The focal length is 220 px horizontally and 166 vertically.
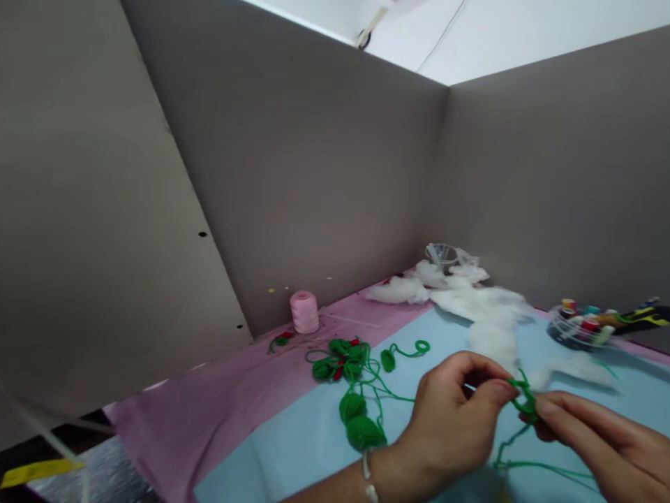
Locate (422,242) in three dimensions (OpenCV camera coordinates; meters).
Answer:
(0.265, -0.036, 0.643)

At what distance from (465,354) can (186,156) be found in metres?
0.40

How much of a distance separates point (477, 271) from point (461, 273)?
0.04 m

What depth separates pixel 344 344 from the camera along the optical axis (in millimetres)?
379

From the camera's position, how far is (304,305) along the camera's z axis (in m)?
0.41

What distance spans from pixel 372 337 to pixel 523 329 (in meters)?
0.32

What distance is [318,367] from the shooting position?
0.34m

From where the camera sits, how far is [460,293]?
473 mm

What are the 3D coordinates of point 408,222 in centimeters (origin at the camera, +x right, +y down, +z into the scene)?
(21.3, -11.1, 61.6)

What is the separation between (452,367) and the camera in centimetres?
18.9

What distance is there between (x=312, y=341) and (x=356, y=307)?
0.15 m

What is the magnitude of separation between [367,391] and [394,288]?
0.26 m

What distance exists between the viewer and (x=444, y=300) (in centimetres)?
47.2

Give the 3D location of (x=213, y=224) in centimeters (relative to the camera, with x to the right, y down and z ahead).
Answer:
(-16.2, -4.9, 30.6)

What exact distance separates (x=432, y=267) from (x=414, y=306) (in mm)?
133

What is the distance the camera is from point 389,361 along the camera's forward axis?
1.196 feet

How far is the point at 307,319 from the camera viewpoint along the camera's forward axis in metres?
0.43

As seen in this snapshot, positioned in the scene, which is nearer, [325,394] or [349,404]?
[349,404]

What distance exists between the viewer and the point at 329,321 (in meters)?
0.48
